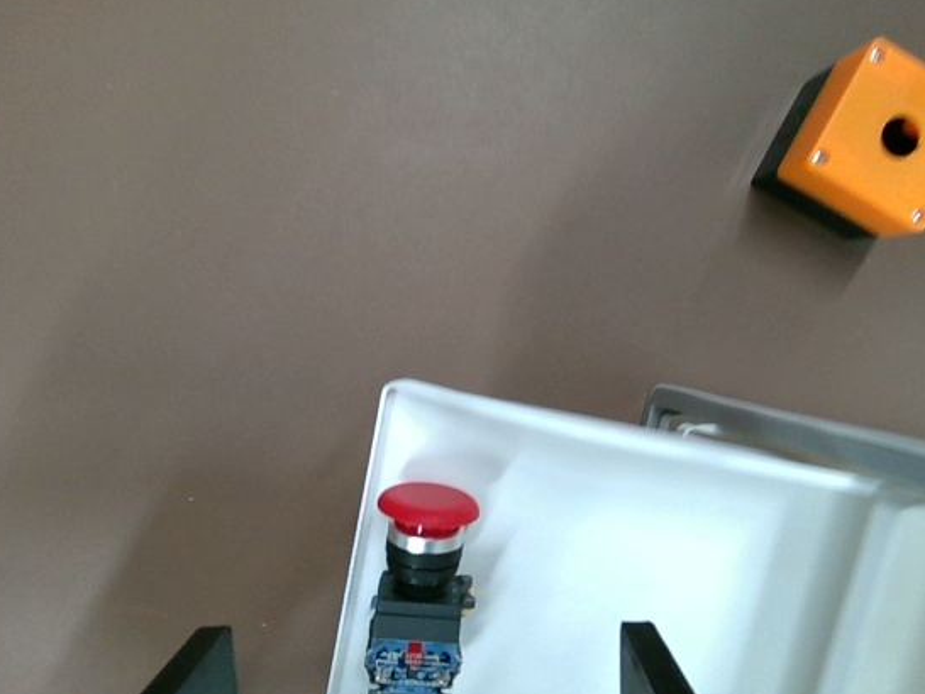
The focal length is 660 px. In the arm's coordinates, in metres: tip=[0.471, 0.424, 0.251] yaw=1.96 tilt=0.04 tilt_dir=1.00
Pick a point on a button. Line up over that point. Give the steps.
Button: pixel (422, 588)
Where the gripper would land: (433, 532)
Gap right in the picture ≈ -0.004 m
Gap up in the picture ≈ -0.024 m
Picture right, in the arm's axes = (cos(yaw), sin(yaw)) = (cos(1.96), sin(1.96)) = (-0.379, 0.925)
Picture up, in the arm's axes = (-sin(yaw), cos(yaw)) = (-0.925, -0.379)
Move = gap right × picture right + gap up × picture up = -0.004 × (-0.379, 0.925) + (-0.024) × (-0.925, -0.379) = (0.024, 0.005) m
Target = tip + move = (0.471, 0.424) + (0.024, 0.005) = (0.495, 0.429) m
Length of the move = √(0.024² + 0.005²) = 0.025 m
Already lined up (within 0.02 m)? 0.025 ≥ 0.02, so no
